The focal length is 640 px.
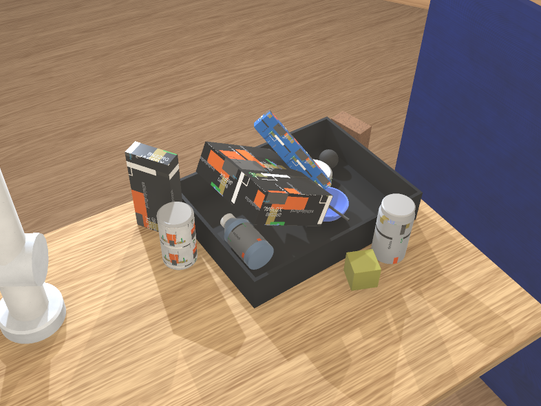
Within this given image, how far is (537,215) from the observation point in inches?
56.35

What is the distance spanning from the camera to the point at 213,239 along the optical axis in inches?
46.21

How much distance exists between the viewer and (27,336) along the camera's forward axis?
105.5 centimetres

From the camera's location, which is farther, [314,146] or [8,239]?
[314,146]

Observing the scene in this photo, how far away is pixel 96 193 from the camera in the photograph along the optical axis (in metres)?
2.359

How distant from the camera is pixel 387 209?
3.733 ft

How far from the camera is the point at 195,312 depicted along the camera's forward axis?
1.129 metres

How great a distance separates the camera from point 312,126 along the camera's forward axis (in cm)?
140.8

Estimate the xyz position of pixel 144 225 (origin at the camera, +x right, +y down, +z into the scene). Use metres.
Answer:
(-0.250, 0.044, 1.269)

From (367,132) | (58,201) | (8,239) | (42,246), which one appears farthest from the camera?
(58,201)

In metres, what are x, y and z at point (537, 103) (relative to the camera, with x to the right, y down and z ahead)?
(0.552, -0.205, 1.319)

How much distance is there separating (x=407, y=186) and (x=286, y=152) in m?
0.257

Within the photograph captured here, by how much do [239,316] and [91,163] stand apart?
1.542 meters

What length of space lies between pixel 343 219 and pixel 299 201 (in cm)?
20.2

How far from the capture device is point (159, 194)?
46.67 inches

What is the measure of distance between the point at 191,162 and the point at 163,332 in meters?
1.456

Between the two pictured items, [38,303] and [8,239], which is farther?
[38,303]
